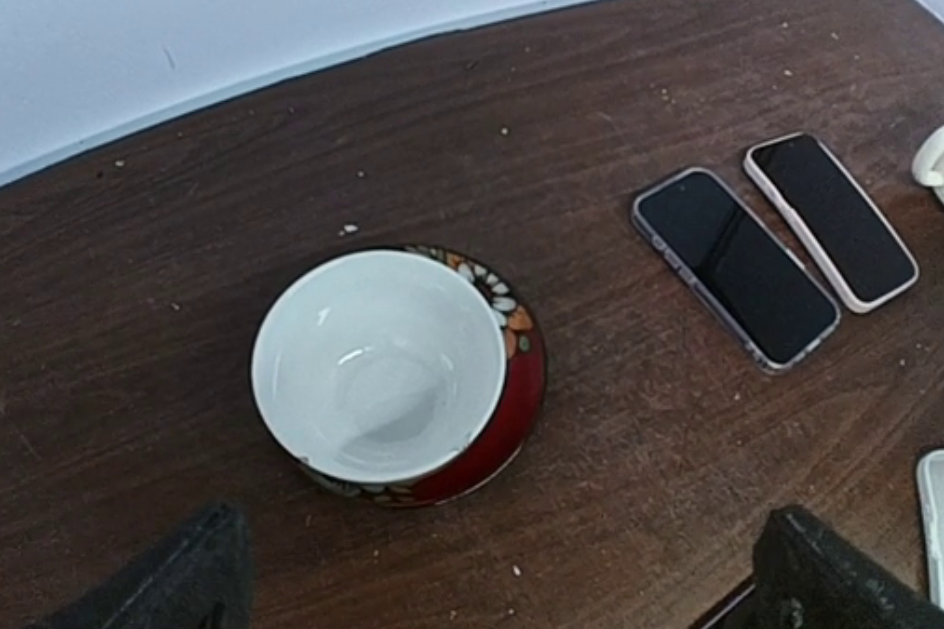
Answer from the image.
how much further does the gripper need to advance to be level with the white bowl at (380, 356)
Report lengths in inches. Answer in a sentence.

The approach-axis offset between the TCP and the white bowl at (380, 356) is 7.9 inches.

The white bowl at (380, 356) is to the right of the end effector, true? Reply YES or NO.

NO.

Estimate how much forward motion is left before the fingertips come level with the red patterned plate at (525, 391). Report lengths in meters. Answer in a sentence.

The approach-axis offset between the TCP and the red patterned plate at (525, 391) is 0.192 meters.

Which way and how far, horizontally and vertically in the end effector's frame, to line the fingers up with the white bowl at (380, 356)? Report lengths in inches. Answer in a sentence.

Aligning the claw with the white bowl at (380, 356) in the gripper's frame takes 2.6 inches to the left and 4.3 inches down.

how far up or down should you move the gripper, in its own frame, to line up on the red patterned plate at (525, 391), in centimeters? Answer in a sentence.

For the arm to point straight at the red patterned plate at (525, 391), its up/down shift in the gripper's own frame is 12.3 centimeters down.

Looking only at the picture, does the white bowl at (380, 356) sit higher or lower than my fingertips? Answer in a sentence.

The white bowl at (380, 356) is higher in the picture.

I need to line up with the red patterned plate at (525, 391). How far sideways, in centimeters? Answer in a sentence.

Measured left/right from the fingertips, the red patterned plate at (525, 391) sits 1.1 centimeters to the right.

